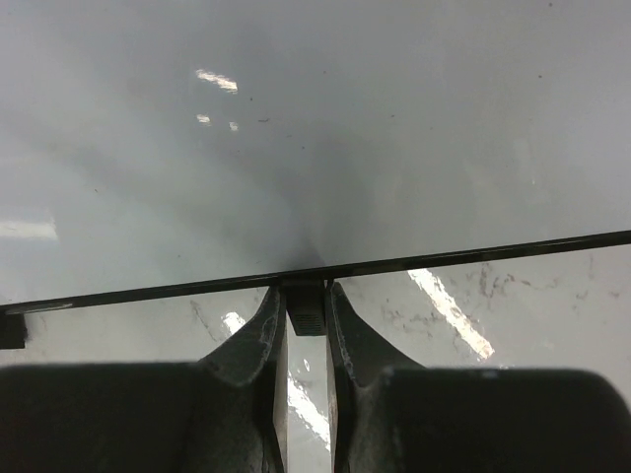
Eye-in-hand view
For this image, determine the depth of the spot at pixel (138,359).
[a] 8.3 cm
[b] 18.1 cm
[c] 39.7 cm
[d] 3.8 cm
b
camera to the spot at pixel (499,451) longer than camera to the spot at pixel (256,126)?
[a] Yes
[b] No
b
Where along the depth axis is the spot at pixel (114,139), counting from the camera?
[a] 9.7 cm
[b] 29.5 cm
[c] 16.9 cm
c
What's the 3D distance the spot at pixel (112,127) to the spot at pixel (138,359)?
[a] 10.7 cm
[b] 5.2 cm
a
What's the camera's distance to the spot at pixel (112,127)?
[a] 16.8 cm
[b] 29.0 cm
a
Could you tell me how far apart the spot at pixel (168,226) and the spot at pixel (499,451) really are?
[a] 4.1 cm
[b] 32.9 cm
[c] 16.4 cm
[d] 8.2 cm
c
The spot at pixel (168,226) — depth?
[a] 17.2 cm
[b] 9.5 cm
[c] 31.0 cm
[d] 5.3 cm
a
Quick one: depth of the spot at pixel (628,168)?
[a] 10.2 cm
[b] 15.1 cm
b
